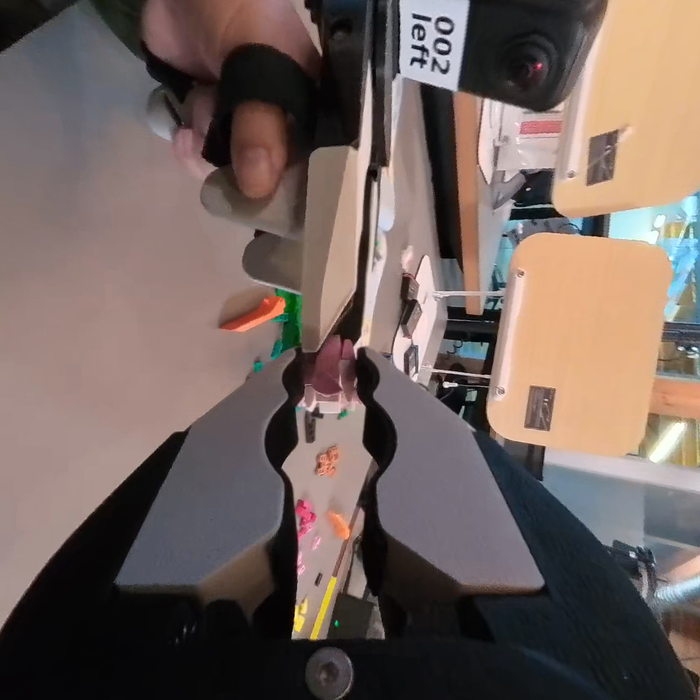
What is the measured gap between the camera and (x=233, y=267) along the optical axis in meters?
0.318

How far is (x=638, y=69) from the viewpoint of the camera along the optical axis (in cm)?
62.2

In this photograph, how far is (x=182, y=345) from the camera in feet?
0.913

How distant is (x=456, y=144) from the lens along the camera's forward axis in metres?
0.692

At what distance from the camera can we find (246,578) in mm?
64

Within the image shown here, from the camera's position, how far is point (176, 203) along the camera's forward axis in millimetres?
265

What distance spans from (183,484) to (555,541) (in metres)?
0.069

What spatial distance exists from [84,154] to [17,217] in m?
0.049

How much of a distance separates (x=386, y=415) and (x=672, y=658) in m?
0.063

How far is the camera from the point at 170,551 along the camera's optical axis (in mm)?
65

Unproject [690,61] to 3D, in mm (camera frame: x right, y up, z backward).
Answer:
(455, 381, -618)

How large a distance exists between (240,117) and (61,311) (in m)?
0.137

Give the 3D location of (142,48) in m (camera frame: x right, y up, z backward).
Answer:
(-0.090, 0.128, -0.188)

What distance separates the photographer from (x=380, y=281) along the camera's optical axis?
0.581 m

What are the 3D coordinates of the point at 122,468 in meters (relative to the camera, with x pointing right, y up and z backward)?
(-0.140, -0.074, -0.240)

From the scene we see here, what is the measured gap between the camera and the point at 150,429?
0.259 m
